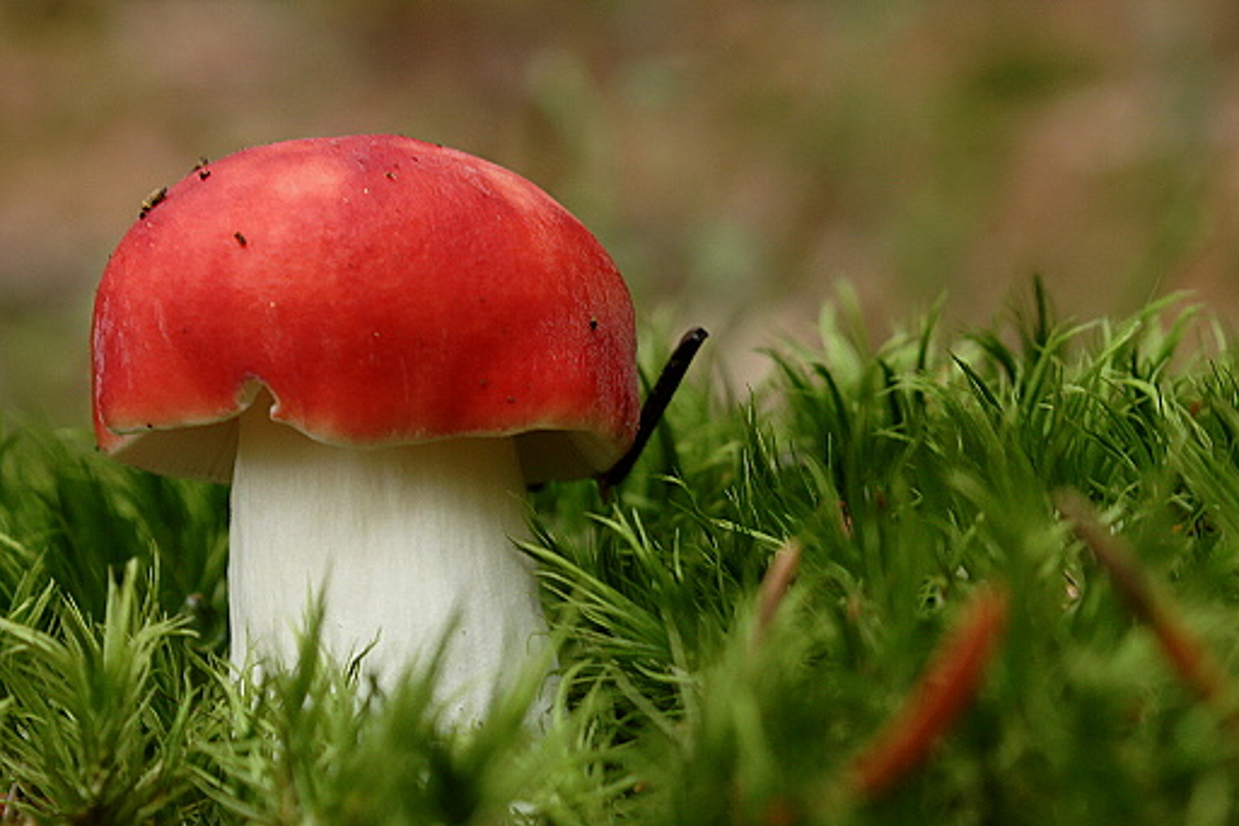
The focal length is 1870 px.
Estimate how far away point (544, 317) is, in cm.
16.9
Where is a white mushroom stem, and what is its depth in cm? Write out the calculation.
Location: (385, 559)
Opposite edges: (233, 501), (544, 621)
Size in the image = sqrt((544 - 233)**2 + (621 - 501)**2) = 333 px
True size ~ 3.2 cm
Depth = focal length * true size / size in the image = 1870 * 3.2 / 333 = 18.0 cm
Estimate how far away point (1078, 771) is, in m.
0.127
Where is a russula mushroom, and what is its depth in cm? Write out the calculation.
Location: (368, 392)
Opposite edges: (233, 155), (522, 667)
Size in the image = sqrt((522 - 233)**2 + (667 - 155)**2) = 588 px
True size ~ 5.3 cm
Depth = focal length * true size / size in the image = 1870 * 5.3 / 588 = 16.9 cm
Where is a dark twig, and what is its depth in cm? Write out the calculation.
Location: (655, 406)
Opposite edges: (605, 496), (699, 329)
Size in the image = sqrt((699 - 605)**2 + (496 - 329)**2) = 192 px
True size ~ 2.0 cm
Depth = focal length * true size / size in the image = 1870 * 2.0 / 192 = 19.5 cm
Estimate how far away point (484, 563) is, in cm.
18.0
